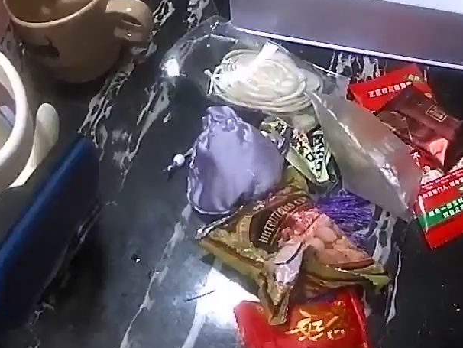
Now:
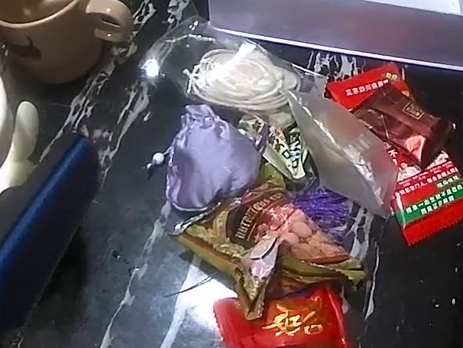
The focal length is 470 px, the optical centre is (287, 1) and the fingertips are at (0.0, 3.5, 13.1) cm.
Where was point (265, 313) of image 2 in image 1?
[289, 318]
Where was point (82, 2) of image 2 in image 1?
[101, 1]
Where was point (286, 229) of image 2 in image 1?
[310, 233]
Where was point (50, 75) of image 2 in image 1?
[69, 75]
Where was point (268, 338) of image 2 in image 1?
[291, 343]
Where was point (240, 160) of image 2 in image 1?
[263, 163]
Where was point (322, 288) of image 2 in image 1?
[345, 293]
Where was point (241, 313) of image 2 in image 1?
[264, 318]
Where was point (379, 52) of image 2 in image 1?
[401, 53]
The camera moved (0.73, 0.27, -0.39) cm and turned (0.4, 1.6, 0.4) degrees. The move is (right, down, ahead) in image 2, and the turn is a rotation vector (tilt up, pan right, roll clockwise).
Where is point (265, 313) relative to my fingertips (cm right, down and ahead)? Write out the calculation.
Same point in image 1: (289, 318)
Lens distortion: too large to triangulate
Estimated depth ≈ 20.1 cm
Right of the camera ≈ -1.1 cm
Down from the camera ≈ 15.8 cm
From the fingertips = (right, down, depth) − fingertips = (-1.1, 15.8, 20.1) − (0.0, 3.5, 13.1) = (-1.1, 12.3, 7.0) cm
Would closing now pinch that exact spot? no
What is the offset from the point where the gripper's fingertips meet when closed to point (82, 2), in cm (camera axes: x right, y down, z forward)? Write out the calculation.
Same point in image 1: (101, 1)
Lens distortion: too large to triangulate
Estimated depth ≈ 30.5 cm
Right of the camera ≈ -14.3 cm
Down from the camera ≈ 0.1 cm
From the fingertips = (right, down, depth) − fingertips = (-14.3, 0.1, 30.5) − (0.0, 3.5, 13.1) = (-14.3, -3.4, 17.4) cm
Would closing now pinch that exact spot? no
